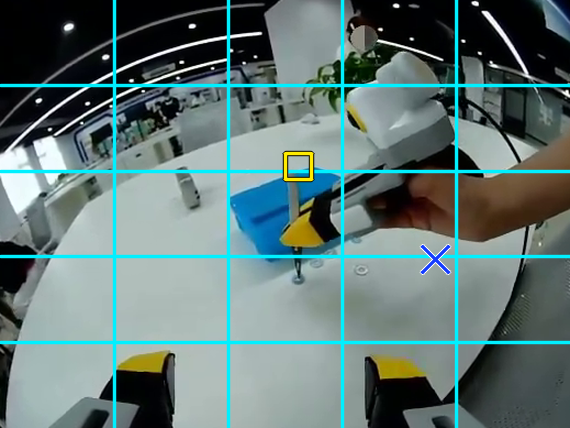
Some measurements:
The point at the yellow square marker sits 57 centimeters from the camera.
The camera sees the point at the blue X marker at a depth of 25 centimeters.
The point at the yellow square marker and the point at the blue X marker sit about 40 centimeters from each other.
